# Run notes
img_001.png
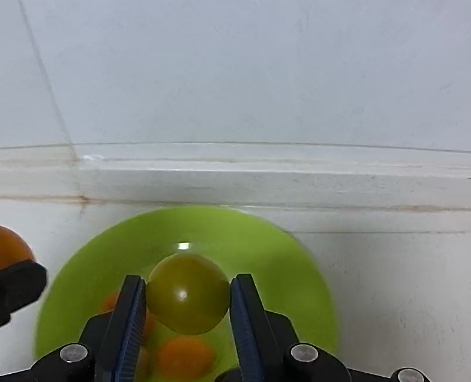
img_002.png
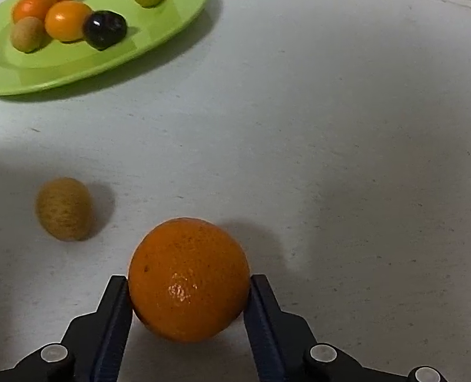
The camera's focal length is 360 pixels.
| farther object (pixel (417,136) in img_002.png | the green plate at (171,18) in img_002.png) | the green plate at (171,18) in img_002.png |
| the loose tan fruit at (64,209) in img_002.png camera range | 136 mm |
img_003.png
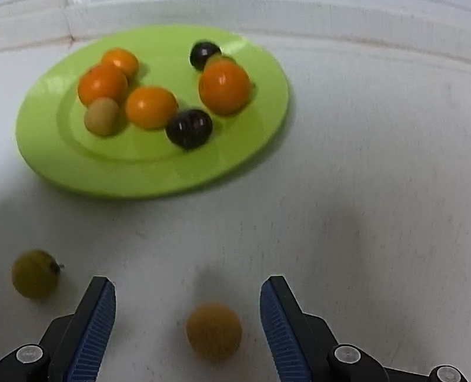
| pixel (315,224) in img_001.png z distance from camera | 328 mm |
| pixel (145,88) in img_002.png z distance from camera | 208 mm |
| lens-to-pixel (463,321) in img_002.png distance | 127 mm |
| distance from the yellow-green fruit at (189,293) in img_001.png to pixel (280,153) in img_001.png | 223 mm |
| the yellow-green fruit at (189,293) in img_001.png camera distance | 110 mm |
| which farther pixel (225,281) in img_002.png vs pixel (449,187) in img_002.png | pixel (449,187) in img_002.png |
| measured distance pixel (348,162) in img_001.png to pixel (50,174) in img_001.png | 291 mm |
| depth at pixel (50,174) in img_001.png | 337 mm |
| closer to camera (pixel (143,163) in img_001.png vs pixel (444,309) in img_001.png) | pixel (444,309) in img_001.png |
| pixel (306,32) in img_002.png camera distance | 245 mm |
